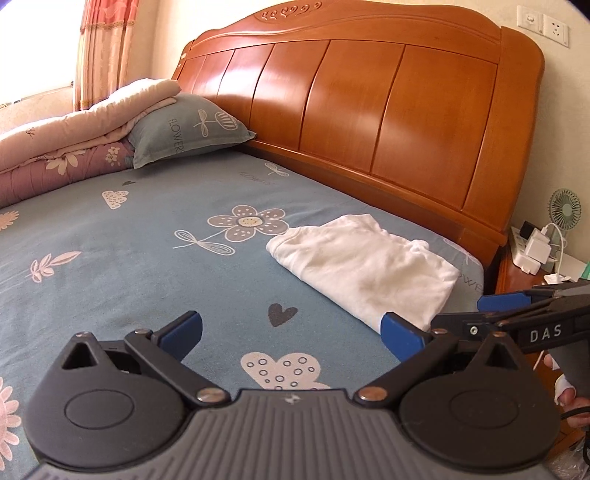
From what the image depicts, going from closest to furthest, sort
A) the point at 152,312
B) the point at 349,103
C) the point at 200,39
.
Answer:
1. the point at 152,312
2. the point at 349,103
3. the point at 200,39

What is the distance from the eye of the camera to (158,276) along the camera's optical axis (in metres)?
0.38

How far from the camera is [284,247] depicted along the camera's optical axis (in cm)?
43.0

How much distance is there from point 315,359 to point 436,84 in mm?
656

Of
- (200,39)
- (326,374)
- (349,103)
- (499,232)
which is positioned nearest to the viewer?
(326,374)

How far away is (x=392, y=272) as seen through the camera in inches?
15.84

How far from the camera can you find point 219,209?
58.3 centimetres

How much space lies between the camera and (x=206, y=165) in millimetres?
832

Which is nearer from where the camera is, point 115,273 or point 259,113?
point 115,273

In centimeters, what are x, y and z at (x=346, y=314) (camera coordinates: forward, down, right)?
(36.1, 8.8, 7.3)

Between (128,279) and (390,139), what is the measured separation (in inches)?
25.74

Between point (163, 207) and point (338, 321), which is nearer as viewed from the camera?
point (338, 321)

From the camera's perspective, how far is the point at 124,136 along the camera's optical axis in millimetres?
776

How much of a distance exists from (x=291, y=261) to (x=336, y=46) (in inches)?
27.94

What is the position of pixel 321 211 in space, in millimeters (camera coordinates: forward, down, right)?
(617, -85, 66)

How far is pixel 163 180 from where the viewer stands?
0.70 meters

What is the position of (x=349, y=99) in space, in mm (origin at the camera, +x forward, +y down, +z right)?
(679, -421, 160)

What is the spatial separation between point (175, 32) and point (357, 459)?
2.36m

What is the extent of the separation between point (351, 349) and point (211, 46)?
1496mm

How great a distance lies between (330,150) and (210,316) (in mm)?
611

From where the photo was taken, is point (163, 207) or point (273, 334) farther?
point (163, 207)

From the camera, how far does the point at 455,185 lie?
55.0cm

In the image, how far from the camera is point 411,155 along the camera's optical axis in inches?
23.89
